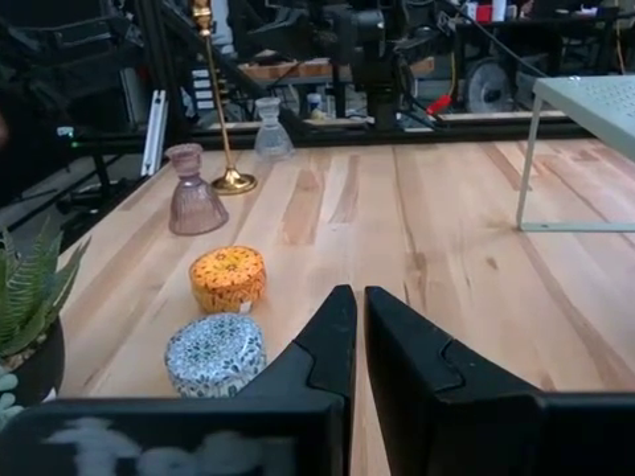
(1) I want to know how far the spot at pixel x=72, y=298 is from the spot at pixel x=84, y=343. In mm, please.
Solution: 76 millimetres
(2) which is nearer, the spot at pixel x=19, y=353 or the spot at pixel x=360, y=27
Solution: The spot at pixel x=19, y=353
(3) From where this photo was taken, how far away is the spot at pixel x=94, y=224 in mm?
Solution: 537 millimetres
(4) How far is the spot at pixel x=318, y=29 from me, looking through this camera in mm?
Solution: 543 millimetres
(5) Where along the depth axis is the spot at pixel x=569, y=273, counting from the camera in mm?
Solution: 377 millimetres
